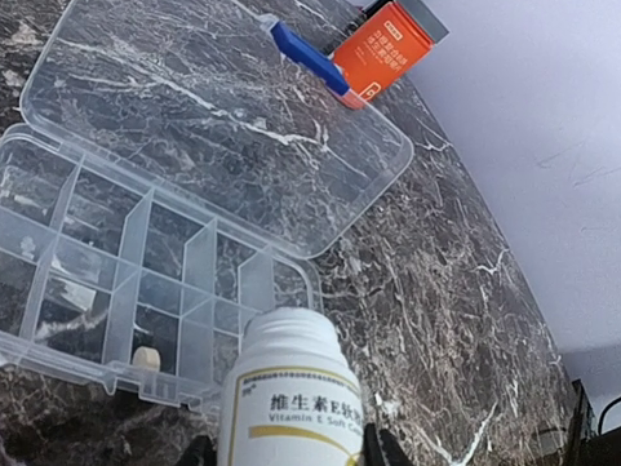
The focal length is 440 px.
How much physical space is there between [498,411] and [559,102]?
1.672ft

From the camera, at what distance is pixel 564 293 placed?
1.957 ft

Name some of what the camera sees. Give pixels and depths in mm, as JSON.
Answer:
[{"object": "organiser box", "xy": [3, 293], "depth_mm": 98}, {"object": "white vitamin bottle", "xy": [292, 403], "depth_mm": 85}]

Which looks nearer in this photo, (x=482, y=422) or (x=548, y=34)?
(x=482, y=422)

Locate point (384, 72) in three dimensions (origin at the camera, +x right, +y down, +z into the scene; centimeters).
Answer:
(6.1, -12.8, 33.9)

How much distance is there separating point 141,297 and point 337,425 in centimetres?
7.1

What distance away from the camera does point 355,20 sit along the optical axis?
24.87 inches

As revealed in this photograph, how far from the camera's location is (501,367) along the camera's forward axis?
0.338m

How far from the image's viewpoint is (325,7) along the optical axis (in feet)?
1.749

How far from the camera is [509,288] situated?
18.77 inches

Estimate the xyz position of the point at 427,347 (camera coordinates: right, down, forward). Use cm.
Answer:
(7.2, 7.0, 25.9)

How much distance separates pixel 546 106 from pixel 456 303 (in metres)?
0.455

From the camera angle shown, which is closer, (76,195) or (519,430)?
(76,195)

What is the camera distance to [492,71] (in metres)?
0.656

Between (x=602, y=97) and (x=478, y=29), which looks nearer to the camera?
(x=602, y=97)

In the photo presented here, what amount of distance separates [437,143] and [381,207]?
288 millimetres

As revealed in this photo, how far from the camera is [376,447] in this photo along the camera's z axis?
0.084 m

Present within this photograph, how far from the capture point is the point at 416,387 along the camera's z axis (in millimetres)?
227
